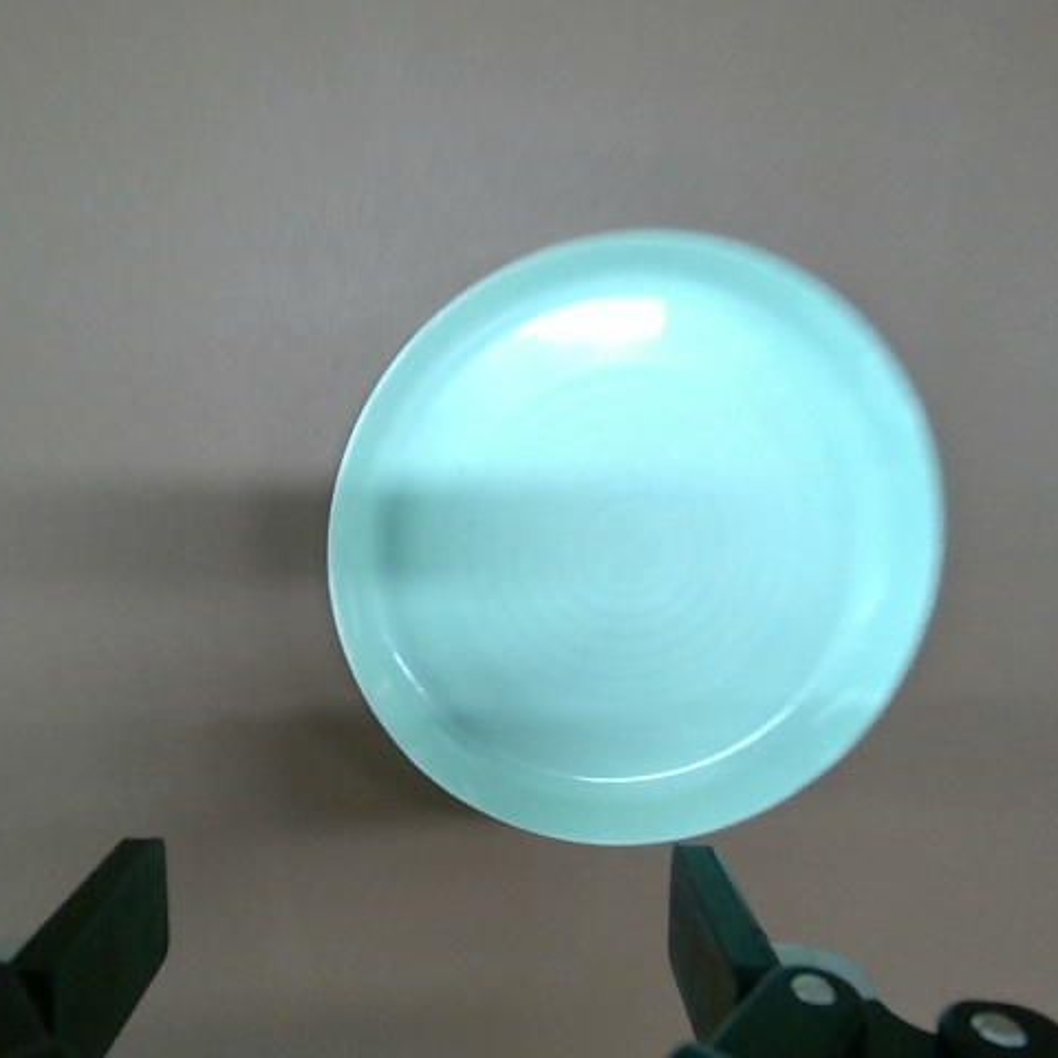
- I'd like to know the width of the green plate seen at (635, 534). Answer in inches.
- About 7.7 in.
